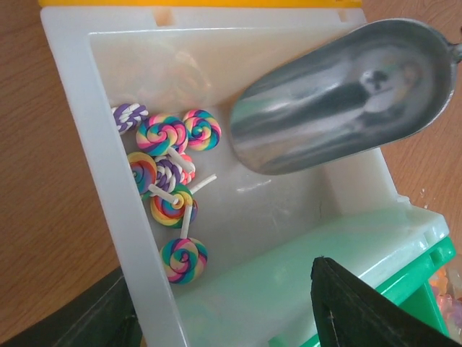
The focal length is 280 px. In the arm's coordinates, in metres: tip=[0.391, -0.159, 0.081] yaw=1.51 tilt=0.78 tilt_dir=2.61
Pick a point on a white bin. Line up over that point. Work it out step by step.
White bin: pixel (263, 227)
Going straight down, the gripper lands at: (185, 265)
Gap right in the picture ~ 0.054 m
Gap up in the picture ~ 0.021 m
Picture right, in the arm's axes = (cos(yaw), sin(yaw)) = (cos(1.51), sin(1.51)) = (0.061, 0.998)
Picture up, in the arm's axes = (-sin(yaw), cos(yaw)) = (-0.998, 0.061)
Move = gap right * picture right + gap up * picture up = 0.054 * (0.061, 0.998) + 0.021 * (-0.998, 0.061) = (-0.018, 0.055) m
Goal = tip + move = (0.391, -0.159) + (-0.018, 0.055) = (0.373, -0.104) m
Distance to move = sqrt((-0.018)**2 + 0.055**2) = 0.058 m
Lined up before moving (within 0.02 m)? 0.058 >= 0.02, so no
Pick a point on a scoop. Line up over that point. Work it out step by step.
Scoop: pixel (366, 90)
Going straight down, the gripper lands at: (185, 265)
Gap right in the picture ~ 0.070 m
Gap up in the picture ~ 0.084 m
Picture right, in the arm's axes = (cos(yaw), sin(yaw)) = (cos(1.51), sin(1.51)) = (0.061, 0.998)
Picture up, in the arm's axes = (-sin(yaw), cos(yaw)) = (-0.998, 0.061)
Move = gap right * picture right + gap up * picture up = 0.070 * (0.061, 0.998) + 0.084 * (-0.998, 0.061) = (-0.080, 0.075) m
Goal = tip + move = (0.391, -0.159) + (-0.080, 0.075) = (0.311, -0.084) m
Distance to move = sqrt((-0.080)**2 + 0.075**2) = 0.110 m
Lined up before moving (within 0.02 m)? 0.110 >= 0.02, so no
